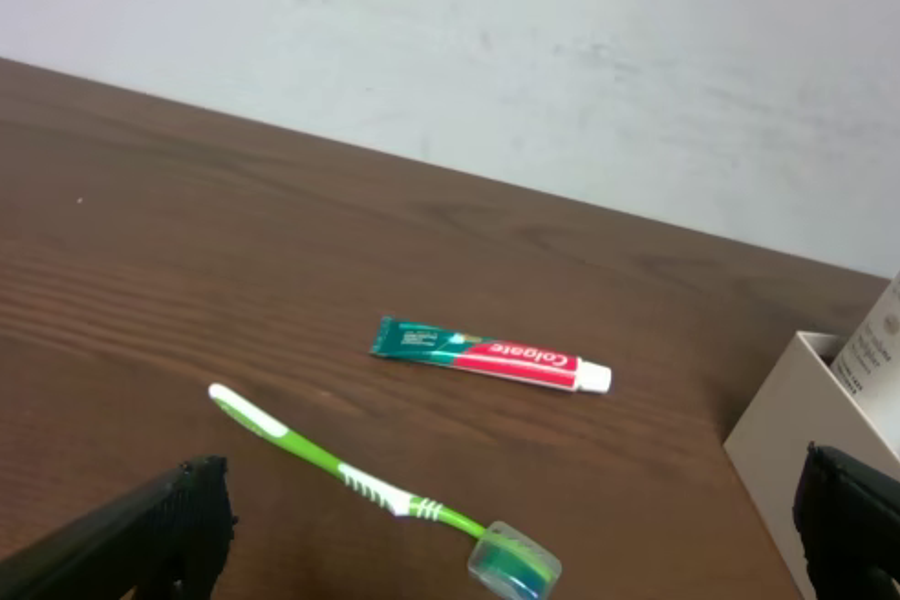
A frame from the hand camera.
Is the gripper to the left of the toothpaste near 417,342 in the image? Answer: no
Along the approach axis only, how far from the fingertips to the toothpaste near 417,342? Report lengths in cm. Reply in plain English. Answer: The toothpaste near 417,342 lies ahead of the gripper tips, along the gripper axis, by 23.5 centimeters.
how much do we shift the wrist sideways to center the fingers on the toothbrush near 516,566
Report lengths in cm. Reply in plain English. Answer: The lateral shift required before the jaws line up with the toothbrush near 516,566 is 0.7 centimeters to the right.
Would the hand remain short of the toothbrush near 516,566 following a 20 centimeters forward move along its axis? Answer: no
